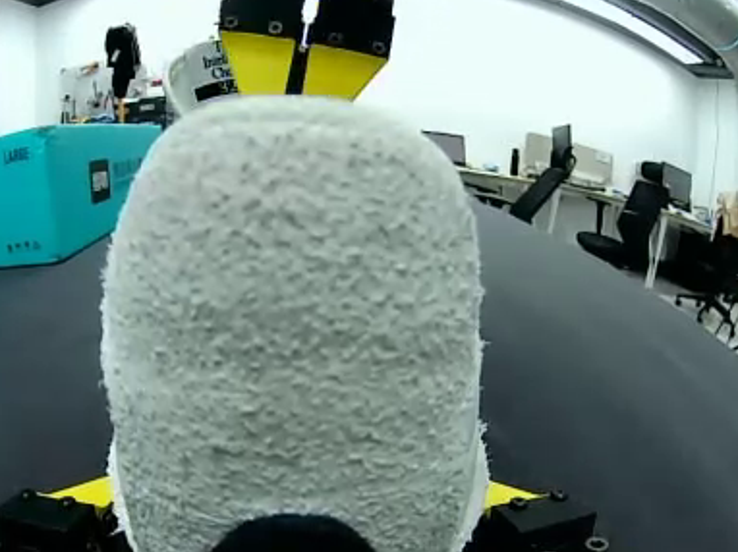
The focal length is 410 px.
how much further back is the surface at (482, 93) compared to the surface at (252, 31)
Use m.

3.06 m

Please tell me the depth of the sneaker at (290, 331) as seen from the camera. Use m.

0.05 m

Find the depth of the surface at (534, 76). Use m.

3.17 m

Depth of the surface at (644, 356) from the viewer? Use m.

0.26 m

